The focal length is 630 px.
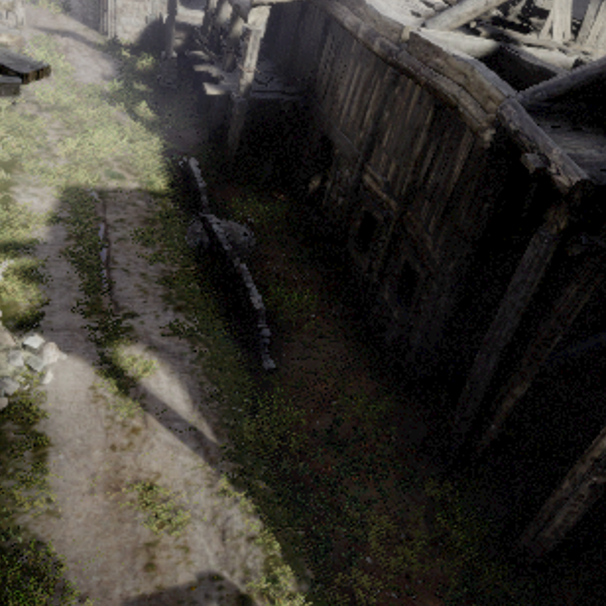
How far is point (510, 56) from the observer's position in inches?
609

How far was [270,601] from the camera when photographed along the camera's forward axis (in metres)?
8.86

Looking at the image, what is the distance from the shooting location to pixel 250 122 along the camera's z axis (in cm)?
2469

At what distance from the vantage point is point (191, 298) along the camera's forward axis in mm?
14547

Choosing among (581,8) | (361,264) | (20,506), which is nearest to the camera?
(20,506)

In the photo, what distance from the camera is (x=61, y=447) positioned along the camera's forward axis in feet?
34.1

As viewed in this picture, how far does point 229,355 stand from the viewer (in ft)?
44.9

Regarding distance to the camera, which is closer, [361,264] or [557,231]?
[557,231]

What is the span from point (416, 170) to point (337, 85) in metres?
5.53

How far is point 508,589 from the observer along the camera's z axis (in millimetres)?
10127

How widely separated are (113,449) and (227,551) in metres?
2.83

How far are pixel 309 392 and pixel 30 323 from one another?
6005 mm

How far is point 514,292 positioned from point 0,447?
29.9ft

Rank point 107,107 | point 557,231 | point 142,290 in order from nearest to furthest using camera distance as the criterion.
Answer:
point 557,231 < point 142,290 < point 107,107

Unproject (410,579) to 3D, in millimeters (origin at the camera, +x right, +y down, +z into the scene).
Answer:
(1764, 4580, 9849)

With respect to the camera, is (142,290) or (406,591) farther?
(142,290)

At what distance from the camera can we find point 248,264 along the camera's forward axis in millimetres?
17010

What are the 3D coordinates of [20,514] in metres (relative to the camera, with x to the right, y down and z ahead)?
(-4.46, 3.34, 9.27)

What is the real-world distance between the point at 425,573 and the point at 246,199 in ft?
42.7

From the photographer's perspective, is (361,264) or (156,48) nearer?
(361,264)

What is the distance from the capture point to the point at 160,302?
14.5 m

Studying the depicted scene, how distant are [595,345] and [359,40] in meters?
10.3

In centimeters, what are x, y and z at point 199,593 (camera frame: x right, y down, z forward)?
(-155, 435, 874)
